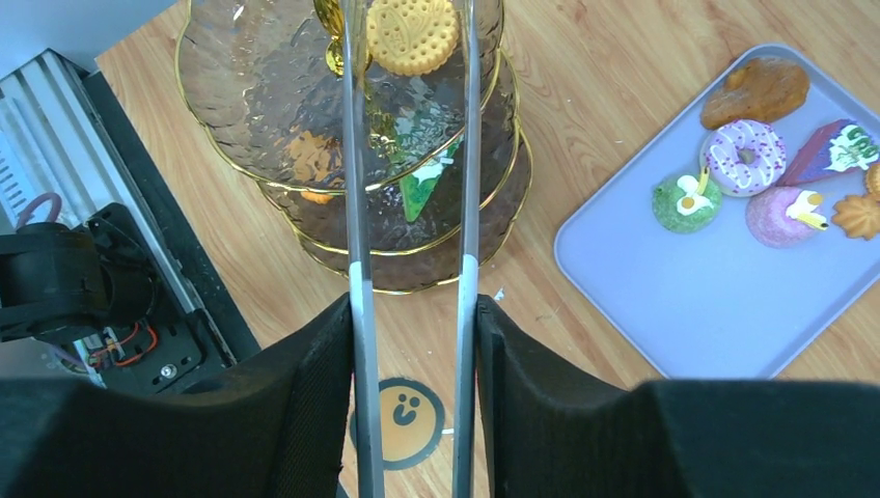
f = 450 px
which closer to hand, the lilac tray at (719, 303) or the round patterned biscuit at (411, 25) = The round patterned biscuit
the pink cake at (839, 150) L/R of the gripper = Right
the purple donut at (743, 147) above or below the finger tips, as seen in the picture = Above
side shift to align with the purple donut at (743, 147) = Right by 27.9 centimetres
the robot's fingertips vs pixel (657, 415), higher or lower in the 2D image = Higher
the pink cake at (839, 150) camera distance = 38.1 centimetres
